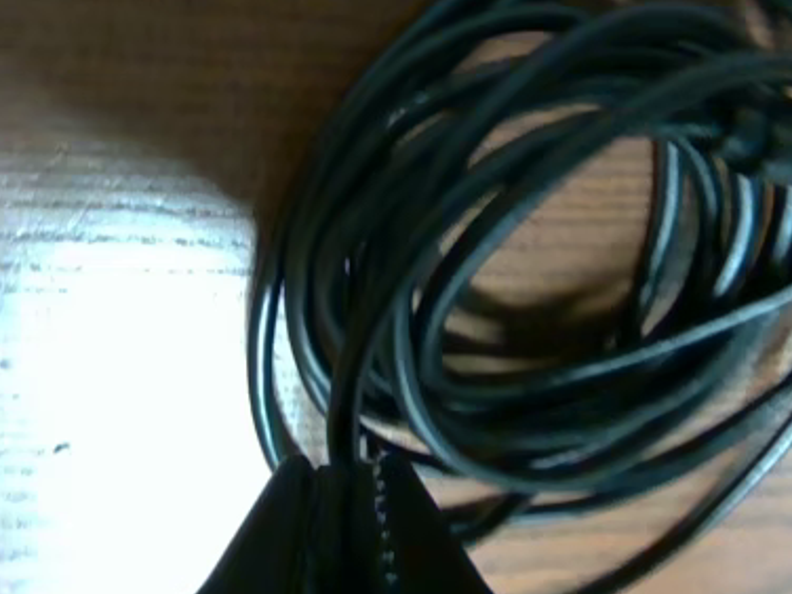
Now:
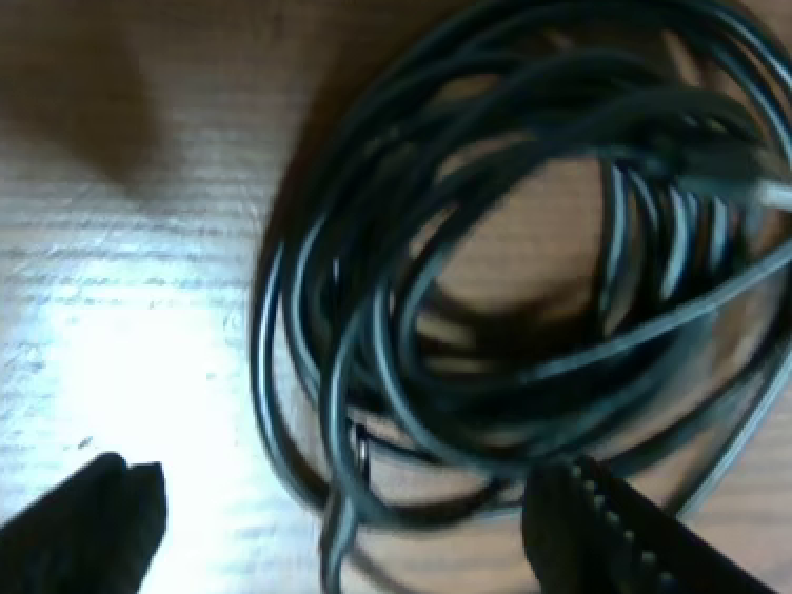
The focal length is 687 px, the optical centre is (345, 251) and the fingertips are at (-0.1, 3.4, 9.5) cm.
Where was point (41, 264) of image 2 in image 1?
[6, 248]
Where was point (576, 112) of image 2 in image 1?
[640, 80]
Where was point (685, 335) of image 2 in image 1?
[740, 336]
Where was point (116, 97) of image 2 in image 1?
[88, 52]
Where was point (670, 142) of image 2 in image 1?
[757, 119]
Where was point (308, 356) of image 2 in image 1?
[314, 359]
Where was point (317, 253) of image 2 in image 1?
[327, 242]
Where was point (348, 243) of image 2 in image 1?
[365, 231]
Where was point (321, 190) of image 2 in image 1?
[333, 167]
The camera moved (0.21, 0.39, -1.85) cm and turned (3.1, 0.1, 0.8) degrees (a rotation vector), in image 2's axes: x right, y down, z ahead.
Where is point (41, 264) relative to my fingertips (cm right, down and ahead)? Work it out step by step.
Same point in image 1: (6, 248)
Lens distortion: small
Corrected for the turn = (6, 248) rotated by (-3.1, -0.1, -0.8) degrees = (4, 290)
Disparity in x = 4 - 41 = -37 px
Pixels from centre = 4 - 345 = -341 px
Depth = (focal length × move right - pixels from centre × move ahead) / disparity = (687 × 0.21 - (-341) × (-1.85)) / (-37) = (144.27 - 630.85) / (-37) = -486.58 / (-37) = 13.2 cm
Right of the camera = (x - centre x) × depth / focal length = (41 - 345) × 13.2 / 687 = -5.8 cm
Down from the camera = (y - centre y) × depth / focal length = (264 - 251) × 13.2 / 687 = 0.2 cm
From the fingertips = (right, down, depth) - fingertips = (-5.8, 0.2, 13.2) - (-0.1, 3.4, 9.5) = (-5.7, -3.2, 3.7) cm
Between the fingers? no
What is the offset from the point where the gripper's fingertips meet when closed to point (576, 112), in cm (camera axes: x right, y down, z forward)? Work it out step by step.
Same point in image 1: (640, 80)
Lens distortion: small
Corrected for the turn = (640, 80) rotated by (-3.1, -0.1, -0.8) degrees = (633, 115)
Disparity in x = 633 - 576 = 57 px
Pixels from centre = 633 - 345 = 288 px
Depth = (focal length × move right - pixels from centre × move ahead) / disparity = (687 × 0.21 - 288 × (-1.85)) / 57 = (144.27 - (-532.8)) / 57 = 677.07 / 57 = 11.9 cm
Right of the camera = (x - centre x) × depth / focal length = (576 - 345) × 11.9 / 687 = 4.0 cm
Down from the camera = (y - centre y) × depth / focal length = (112 - 251) × 11.9 / 687 = -2.4 cm
From the fingertips = (right, down, depth) - fingertips = (4.0, -2.4, 11.9) - (-0.1, 3.4, 9.5) = (4.1, -5.8, 2.4) cm
Between the fingers? no
